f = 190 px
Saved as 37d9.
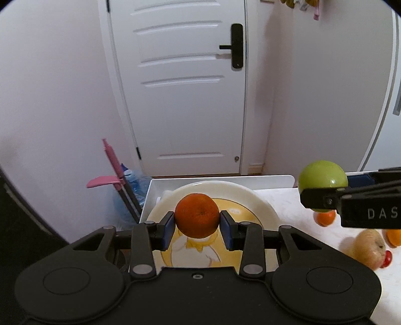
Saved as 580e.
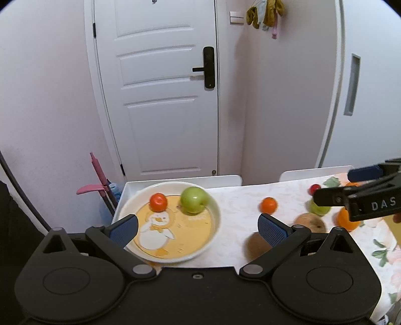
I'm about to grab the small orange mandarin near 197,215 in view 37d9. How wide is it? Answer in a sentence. The small orange mandarin near 197,215 in view 37d9 has a width of 34 millimeters.
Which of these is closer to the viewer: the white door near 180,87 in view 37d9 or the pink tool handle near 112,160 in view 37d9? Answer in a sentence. Of the two, the white door near 180,87 in view 37d9 and the pink tool handle near 112,160 in view 37d9, the one nearest the camera is the pink tool handle.
